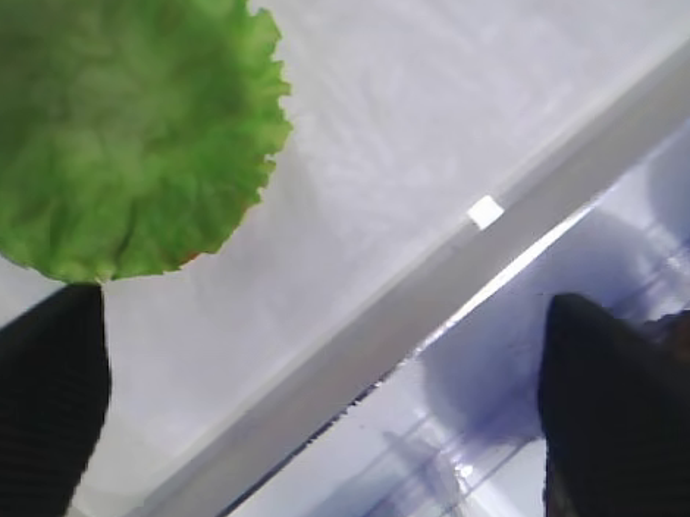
left or right the tray at <552, 179>: right
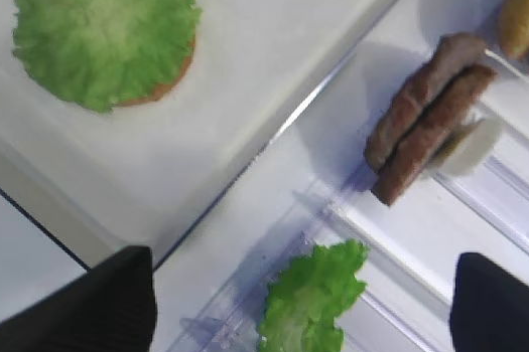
left or right the meat patties at <427, 117>: right
